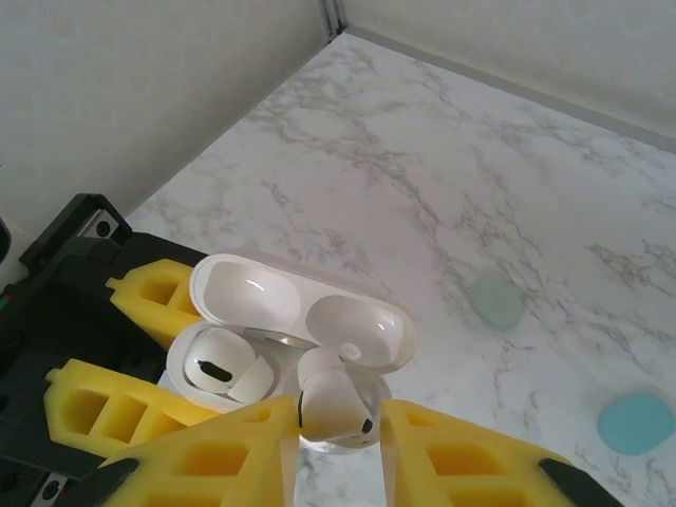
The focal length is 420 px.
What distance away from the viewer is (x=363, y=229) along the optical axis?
54.1 cm

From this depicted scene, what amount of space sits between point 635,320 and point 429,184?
0.276 meters

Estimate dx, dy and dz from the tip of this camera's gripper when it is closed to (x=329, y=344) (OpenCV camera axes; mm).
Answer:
(-3, -13, 15)

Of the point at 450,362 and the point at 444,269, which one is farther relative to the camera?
the point at 444,269

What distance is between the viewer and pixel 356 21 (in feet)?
2.565

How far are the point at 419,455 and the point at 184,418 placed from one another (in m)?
0.070

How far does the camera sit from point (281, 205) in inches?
23.34

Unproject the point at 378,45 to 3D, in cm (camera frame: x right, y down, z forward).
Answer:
(7.1, -36.9, 72.5)

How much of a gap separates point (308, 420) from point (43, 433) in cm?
6.7

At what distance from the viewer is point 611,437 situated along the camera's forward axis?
0.367m

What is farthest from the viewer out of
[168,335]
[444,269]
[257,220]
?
[257,220]

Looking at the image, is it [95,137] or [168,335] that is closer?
[168,335]

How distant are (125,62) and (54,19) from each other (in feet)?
0.313

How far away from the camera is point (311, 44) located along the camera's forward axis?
0.816 metres

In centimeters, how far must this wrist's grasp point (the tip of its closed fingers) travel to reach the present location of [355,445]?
1.3

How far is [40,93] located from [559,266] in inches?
26.45

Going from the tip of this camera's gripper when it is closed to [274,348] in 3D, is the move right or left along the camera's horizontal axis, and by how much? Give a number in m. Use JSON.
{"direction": "left", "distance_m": 0.017}

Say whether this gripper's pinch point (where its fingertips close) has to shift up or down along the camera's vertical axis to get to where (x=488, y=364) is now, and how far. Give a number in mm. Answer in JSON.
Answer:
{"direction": "down", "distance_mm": 75}

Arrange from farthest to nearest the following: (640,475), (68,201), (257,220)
(68,201), (257,220), (640,475)

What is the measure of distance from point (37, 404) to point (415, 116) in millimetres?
603

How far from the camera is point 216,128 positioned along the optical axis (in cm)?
76.1

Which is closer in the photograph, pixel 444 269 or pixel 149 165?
pixel 444 269

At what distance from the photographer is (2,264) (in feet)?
0.424

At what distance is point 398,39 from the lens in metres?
0.728

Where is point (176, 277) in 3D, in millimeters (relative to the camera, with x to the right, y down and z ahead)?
(-50, 6, 130)

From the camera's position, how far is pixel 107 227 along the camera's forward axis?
157 mm

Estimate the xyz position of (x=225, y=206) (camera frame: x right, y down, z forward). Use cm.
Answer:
(-16.6, -7.4, 61.6)
